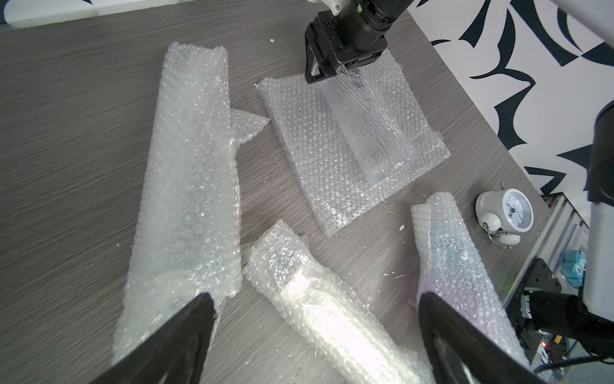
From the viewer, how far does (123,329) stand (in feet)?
0.534

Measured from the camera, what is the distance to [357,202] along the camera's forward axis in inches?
13.69

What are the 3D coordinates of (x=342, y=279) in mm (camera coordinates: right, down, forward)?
(42, 128, 311)

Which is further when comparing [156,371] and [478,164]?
[478,164]

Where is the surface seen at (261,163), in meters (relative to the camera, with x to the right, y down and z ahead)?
(-0.077, -0.030, 0.319)

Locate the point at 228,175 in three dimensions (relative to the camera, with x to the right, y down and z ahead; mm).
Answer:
(-94, -10, 238)

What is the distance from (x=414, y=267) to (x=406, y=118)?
0.885ft

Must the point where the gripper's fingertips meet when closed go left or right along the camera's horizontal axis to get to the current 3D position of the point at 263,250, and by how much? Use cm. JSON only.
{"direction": "left", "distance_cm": 5.4}

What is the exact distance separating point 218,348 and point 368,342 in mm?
171

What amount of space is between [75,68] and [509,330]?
62.9 centimetres

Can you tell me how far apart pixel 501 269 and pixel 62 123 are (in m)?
0.712

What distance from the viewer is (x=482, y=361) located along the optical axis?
62 millimetres

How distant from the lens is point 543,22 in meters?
0.434

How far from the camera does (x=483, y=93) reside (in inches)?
22.17

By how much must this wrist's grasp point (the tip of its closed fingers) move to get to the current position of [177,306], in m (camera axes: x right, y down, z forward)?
(-0.108, 0.040, 0.075)

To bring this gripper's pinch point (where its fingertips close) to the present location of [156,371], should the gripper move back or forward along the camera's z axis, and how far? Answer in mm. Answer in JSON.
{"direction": "back", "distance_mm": 35}

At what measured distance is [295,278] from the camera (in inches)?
9.30

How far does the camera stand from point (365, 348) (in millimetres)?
233

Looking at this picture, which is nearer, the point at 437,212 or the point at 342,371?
the point at 342,371

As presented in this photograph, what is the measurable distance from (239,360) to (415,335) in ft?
0.817

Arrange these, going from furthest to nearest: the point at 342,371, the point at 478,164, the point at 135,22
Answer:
the point at 478,164
the point at 135,22
the point at 342,371

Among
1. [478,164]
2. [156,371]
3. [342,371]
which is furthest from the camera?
[478,164]

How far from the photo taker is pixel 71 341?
0.212m

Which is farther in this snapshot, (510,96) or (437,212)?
(510,96)

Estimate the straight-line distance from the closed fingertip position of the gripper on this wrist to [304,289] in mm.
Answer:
152

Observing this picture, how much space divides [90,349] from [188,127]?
23.0 cm

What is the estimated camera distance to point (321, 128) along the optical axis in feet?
1.201
